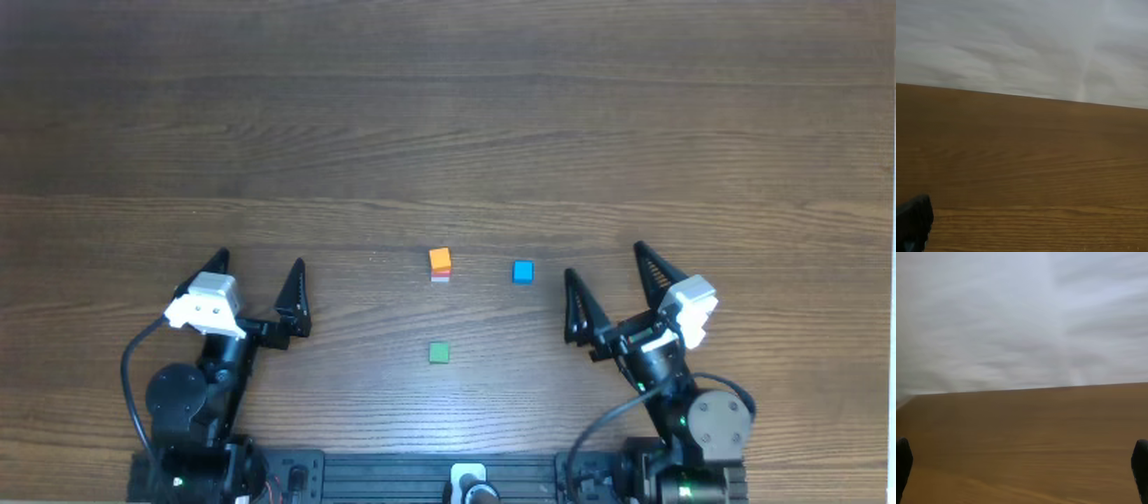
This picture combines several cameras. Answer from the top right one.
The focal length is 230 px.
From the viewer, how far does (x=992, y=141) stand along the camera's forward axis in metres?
0.435

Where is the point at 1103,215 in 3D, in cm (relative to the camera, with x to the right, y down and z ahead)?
(11.7, 12.8, 31.6)

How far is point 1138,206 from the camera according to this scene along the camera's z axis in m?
0.338

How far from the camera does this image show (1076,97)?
2.173 feet

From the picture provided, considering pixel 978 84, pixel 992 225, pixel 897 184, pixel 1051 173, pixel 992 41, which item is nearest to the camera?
pixel 992 225

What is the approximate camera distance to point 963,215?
288 mm

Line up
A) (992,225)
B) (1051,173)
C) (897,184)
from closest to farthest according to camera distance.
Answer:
(992,225) → (897,184) → (1051,173)

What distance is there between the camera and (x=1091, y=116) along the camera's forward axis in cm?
59.3

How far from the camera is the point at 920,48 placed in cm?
55.7

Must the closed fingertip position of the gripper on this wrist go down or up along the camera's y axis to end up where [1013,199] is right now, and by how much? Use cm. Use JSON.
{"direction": "down", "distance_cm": 6.8}

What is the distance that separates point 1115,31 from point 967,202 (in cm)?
53.6

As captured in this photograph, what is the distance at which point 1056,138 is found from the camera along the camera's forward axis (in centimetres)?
47.5

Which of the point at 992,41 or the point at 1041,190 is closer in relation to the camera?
the point at 1041,190

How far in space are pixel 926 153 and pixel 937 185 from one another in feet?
0.247

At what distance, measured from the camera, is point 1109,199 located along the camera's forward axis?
1.127 feet

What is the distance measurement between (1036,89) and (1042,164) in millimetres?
298

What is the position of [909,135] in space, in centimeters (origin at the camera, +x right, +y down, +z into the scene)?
(-19.6, 1.6, 41.1)

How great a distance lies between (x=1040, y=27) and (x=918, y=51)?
299 mm

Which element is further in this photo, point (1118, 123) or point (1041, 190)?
point (1118, 123)

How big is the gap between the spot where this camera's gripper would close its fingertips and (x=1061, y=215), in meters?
0.232

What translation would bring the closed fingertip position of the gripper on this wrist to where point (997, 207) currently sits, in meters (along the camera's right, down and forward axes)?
(-0.039, 0.073, 0.208)

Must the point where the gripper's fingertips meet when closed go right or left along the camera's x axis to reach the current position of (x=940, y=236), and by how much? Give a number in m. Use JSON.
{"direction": "left", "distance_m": 0.099}

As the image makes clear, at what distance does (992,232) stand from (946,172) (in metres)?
0.122

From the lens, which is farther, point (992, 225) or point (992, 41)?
point (992, 41)

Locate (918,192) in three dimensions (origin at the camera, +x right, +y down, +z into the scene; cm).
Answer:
(-13.7, 8.8, 31.0)

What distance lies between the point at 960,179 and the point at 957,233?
3.45 inches

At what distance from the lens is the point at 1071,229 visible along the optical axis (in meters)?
0.289
